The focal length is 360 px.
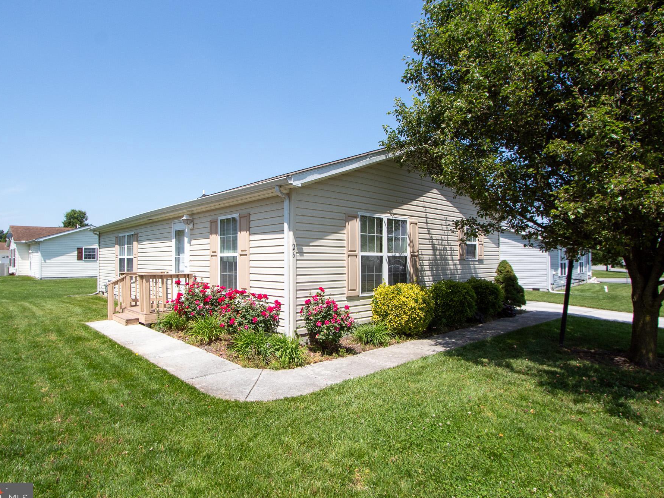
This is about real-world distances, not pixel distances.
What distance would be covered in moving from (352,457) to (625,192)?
3993mm

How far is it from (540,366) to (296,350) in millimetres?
3871

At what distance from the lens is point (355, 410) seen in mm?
3853

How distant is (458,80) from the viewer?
640 cm

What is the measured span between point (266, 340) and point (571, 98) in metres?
5.81

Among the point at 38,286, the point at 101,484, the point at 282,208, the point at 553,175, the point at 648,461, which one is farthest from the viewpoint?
the point at 38,286

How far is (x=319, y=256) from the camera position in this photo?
698cm

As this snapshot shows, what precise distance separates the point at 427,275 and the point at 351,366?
15.2 feet

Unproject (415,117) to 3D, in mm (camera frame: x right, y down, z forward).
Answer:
(1571, -2469, 6728)

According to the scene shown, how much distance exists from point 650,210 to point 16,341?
9.98 m

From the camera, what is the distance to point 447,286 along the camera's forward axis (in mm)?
8635

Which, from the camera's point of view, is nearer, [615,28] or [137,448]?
[137,448]

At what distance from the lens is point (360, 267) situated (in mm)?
7754

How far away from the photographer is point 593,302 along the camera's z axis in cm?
1471

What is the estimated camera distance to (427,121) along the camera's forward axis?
21.4 ft

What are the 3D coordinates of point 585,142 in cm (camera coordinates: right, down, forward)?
(313, -132, 443)

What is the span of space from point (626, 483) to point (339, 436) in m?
2.24

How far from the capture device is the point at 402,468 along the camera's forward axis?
2847 millimetres

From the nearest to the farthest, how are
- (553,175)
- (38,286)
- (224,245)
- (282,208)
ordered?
(553,175) < (282,208) < (224,245) < (38,286)

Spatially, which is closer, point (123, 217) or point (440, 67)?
point (440, 67)

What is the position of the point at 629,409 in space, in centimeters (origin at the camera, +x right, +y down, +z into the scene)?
(334, 180, 403)

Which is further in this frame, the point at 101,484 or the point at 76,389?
the point at 76,389

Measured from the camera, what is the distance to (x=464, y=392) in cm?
445
